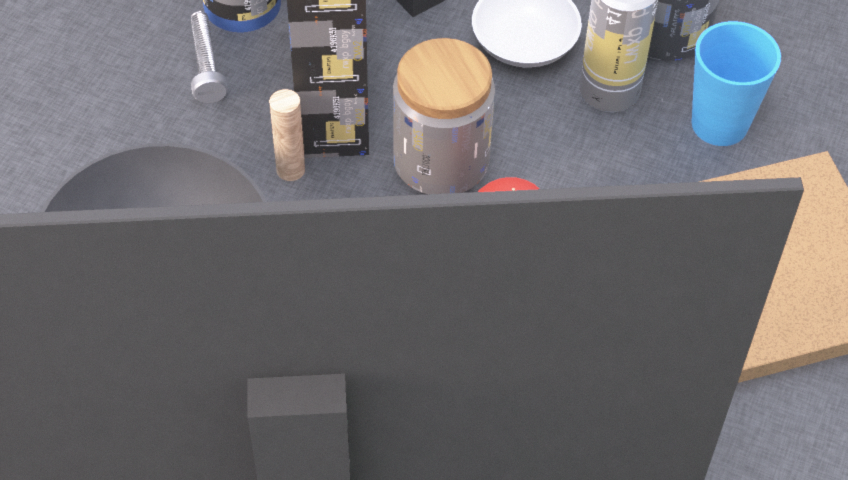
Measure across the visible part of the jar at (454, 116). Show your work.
Real span ≈ 7.8 cm
Edge pixels: (393, 116), (492, 116)
Span in the image = 492 − 393 = 99 px
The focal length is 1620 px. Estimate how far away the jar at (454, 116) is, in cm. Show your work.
Distance = focal length × real span / span in the image = 1620 × 7.8 / 99 = 127.6 cm
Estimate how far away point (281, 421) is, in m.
0.91
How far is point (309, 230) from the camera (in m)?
0.80
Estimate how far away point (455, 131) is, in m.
1.26
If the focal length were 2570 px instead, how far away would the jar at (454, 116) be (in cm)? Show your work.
Distance = focal length × real span / span in the image = 2570 × 7.8 / 99 = 202.5 cm
